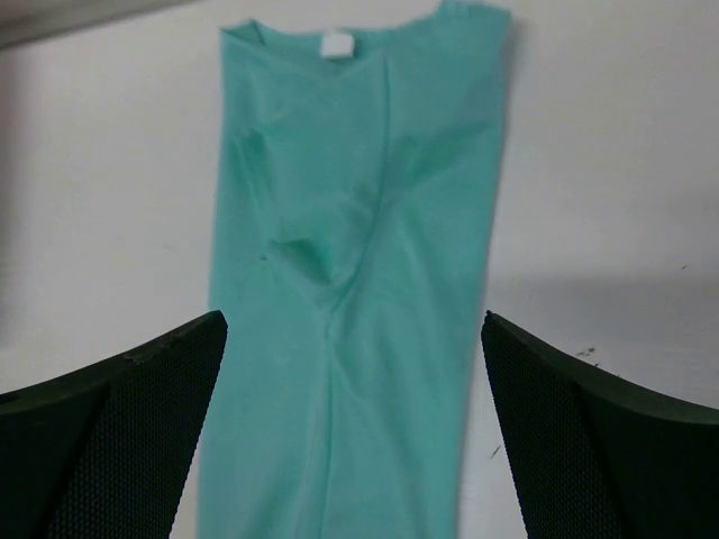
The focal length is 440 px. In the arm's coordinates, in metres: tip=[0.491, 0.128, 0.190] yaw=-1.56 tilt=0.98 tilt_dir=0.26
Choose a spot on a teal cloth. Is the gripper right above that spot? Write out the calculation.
Teal cloth: pixel (361, 160)
Where the gripper would land: (446, 309)
Gap right in the picture ≈ -0.062 m
Gap up in the picture ≈ 0.110 m
Picture right, in the arm's axes = (cos(yaw), sin(yaw)) = (cos(-1.56), sin(-1.56)) = (0.011, -1.000)
Picture up, in the arm's axes = (-sin(yaw), cos(yaw)) = (1.000, 0.011)
Move = gap right * picture right + gap up * picture up = -0.062 * (0.011, -1.000) + 0.110 * (1.000, 0.011) = (0.109, 0.063) m
Target = tip + move = (0.491, 0.128) + (0.109, 0.063) = (0.600, 0.191) m
Distance to move = sqrt(0.109^2 + 0.063^2) = 0.126 m
Lined up (within 0.02 m)? 0.126 >= 0.02, so no
